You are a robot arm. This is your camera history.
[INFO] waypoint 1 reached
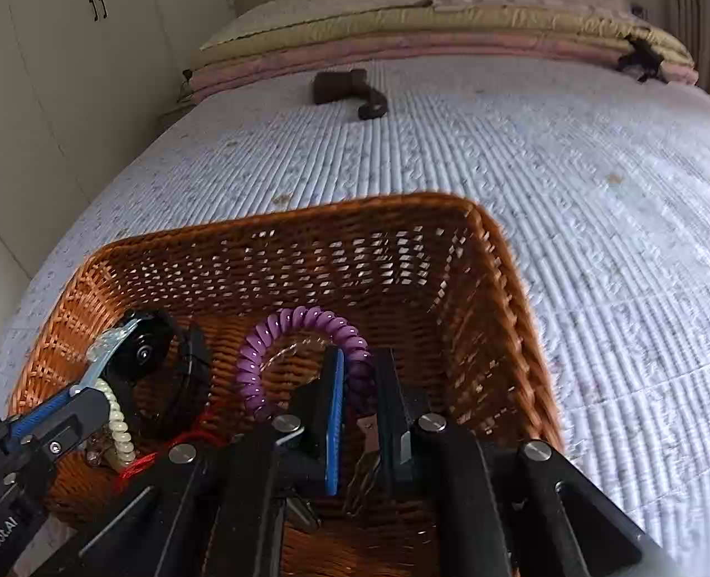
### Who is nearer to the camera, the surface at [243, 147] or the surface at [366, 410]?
the surface at [366, 410]

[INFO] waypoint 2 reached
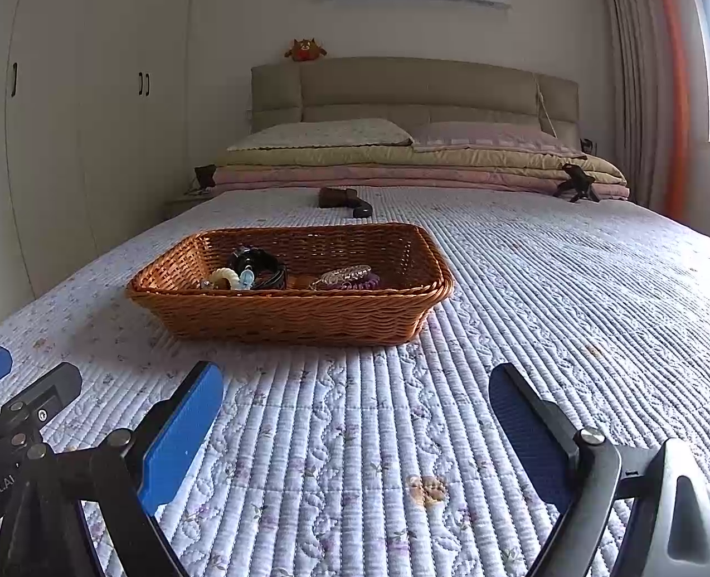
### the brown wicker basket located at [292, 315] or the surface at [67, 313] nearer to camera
the brown wicker basket located at [292, 315]

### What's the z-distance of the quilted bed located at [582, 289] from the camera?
372 mm

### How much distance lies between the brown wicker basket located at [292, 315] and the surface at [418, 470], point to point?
146 mm

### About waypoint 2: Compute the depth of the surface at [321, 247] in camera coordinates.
405 mm

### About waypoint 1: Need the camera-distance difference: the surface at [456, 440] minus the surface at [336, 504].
-58 mm

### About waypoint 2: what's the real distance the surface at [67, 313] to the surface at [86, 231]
1096 mm

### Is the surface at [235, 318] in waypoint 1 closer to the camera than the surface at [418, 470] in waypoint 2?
no

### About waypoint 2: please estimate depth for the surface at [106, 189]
1185 mm

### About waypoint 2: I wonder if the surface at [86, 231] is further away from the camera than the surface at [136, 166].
no

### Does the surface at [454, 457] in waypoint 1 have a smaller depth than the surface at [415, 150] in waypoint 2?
yes

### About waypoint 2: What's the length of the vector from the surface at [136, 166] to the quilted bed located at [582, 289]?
1812 mm

